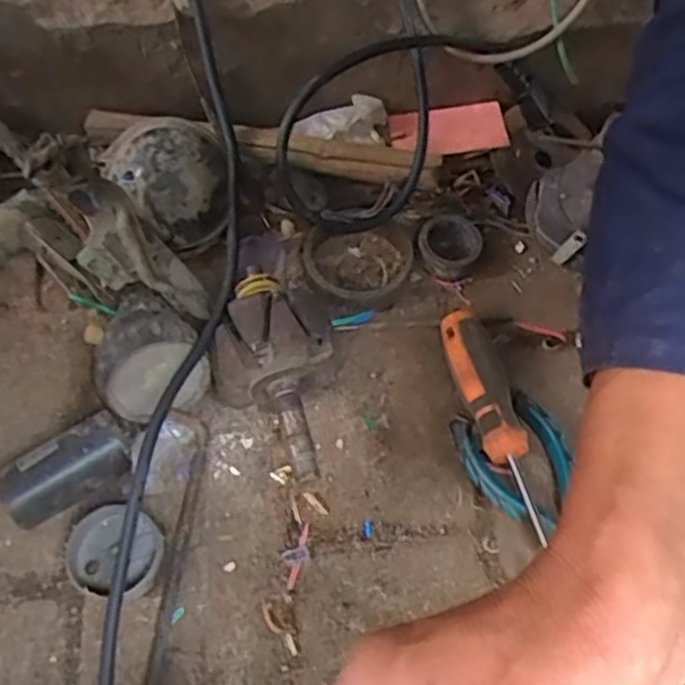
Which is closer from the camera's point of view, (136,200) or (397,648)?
(397,648)

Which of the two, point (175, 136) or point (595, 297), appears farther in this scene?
point (175, 136)

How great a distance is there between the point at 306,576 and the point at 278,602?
22 mm

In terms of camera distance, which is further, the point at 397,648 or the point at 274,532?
the point at 274,532

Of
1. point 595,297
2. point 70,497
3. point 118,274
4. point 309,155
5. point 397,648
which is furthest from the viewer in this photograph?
point 309,155

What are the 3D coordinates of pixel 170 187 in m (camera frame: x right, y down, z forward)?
(-0.110, -0.099, 0.463)

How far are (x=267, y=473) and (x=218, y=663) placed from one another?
0.114 meters

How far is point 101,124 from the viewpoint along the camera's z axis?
0.537 meters

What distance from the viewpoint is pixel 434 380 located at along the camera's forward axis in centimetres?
50.4

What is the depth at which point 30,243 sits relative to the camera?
512 millimetres

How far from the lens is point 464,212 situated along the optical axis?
0.574m

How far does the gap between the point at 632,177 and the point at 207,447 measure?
0.311 m

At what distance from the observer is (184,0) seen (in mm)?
475

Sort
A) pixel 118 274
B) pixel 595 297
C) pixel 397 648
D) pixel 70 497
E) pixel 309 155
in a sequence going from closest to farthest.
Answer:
1. pixel 397 648
2. pixel 595 297
3. pixel 70 497
4. pixel 118 274
5. pixel 309 155

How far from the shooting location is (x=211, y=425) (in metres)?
0.484

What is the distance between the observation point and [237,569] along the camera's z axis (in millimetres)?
438

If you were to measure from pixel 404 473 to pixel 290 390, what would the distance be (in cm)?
9.5

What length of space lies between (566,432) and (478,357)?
0.077m

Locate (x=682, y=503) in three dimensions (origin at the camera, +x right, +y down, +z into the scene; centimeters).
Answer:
(10.0, 4.7, 21.3)

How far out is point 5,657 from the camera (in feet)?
1.361

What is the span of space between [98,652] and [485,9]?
0.496 m

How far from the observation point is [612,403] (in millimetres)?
230

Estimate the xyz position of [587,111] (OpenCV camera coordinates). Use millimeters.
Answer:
(204, -192, 603)
